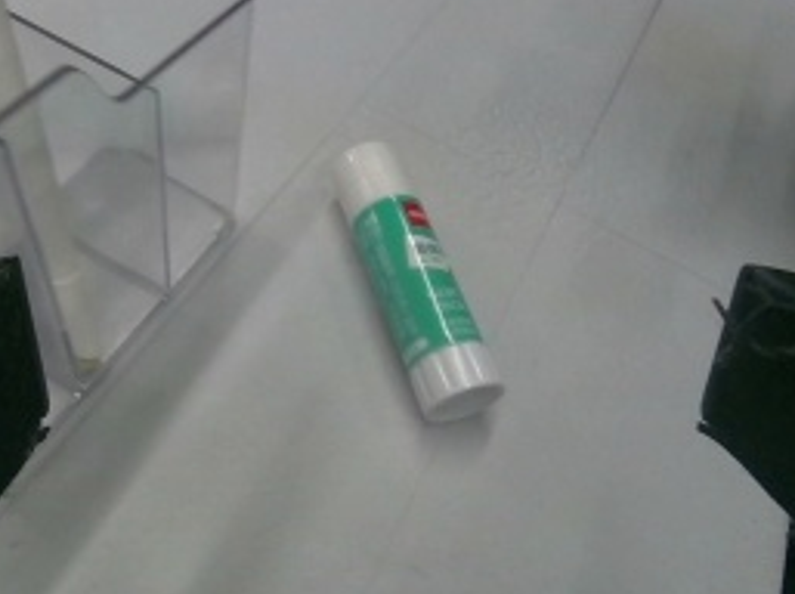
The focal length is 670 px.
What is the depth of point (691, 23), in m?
0.35
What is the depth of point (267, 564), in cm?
17.7
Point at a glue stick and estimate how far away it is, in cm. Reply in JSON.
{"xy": [456, 385], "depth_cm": 18.8}
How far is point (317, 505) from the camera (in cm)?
18.7
